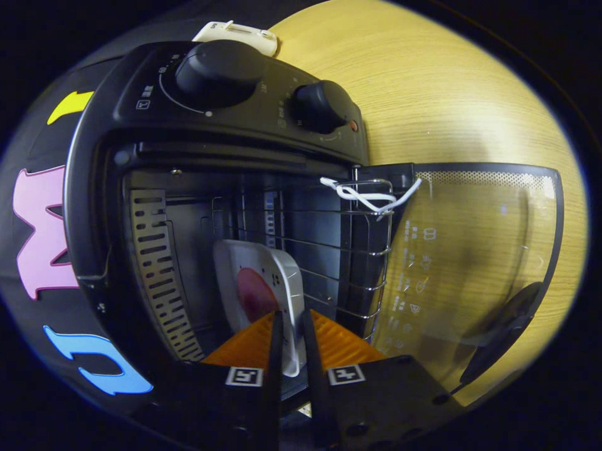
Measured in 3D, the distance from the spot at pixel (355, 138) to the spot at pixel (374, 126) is 0.044 m.
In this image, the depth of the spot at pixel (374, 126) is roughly 0.152 m.
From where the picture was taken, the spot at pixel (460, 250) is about 0.117 m away.
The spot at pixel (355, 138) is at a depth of 0.133 m.
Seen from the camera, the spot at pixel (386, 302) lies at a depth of 0.156 m.
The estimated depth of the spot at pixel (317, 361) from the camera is 0.071 m.
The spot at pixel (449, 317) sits 0.116 m from the camera.
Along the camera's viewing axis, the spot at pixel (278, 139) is 0.089 m out.
